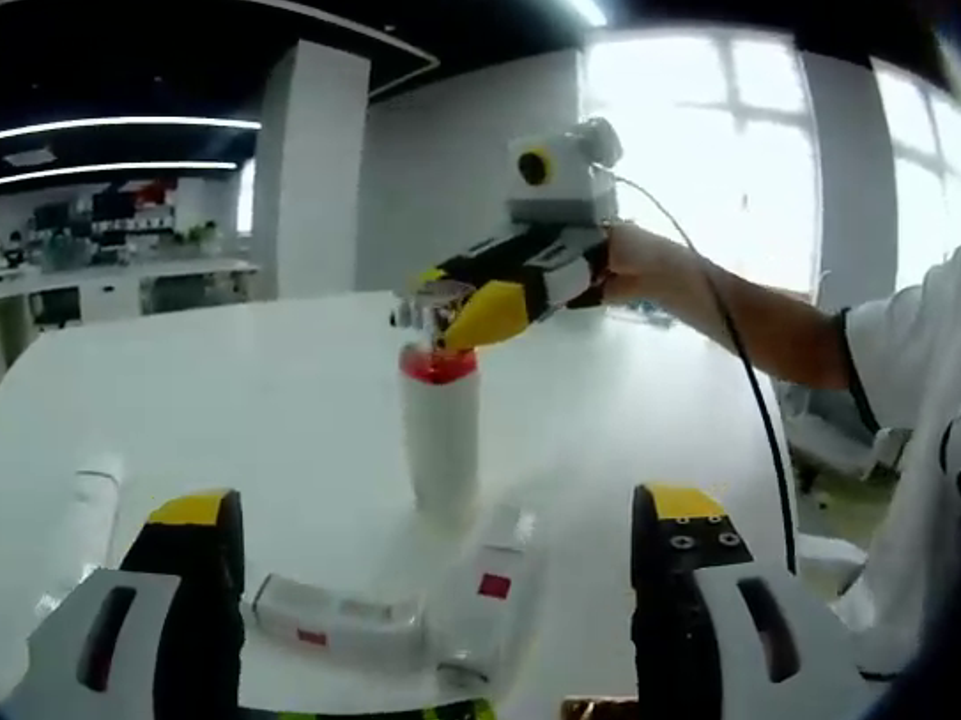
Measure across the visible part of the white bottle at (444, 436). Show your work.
Real size ≈ 4.6 cm
Edge pixels: (404, 436), (476, 436)
Size in pixels = 476 − 404 = 72 px
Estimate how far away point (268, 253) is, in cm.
267.0
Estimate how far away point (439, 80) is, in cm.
290.4
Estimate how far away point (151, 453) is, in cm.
25.3
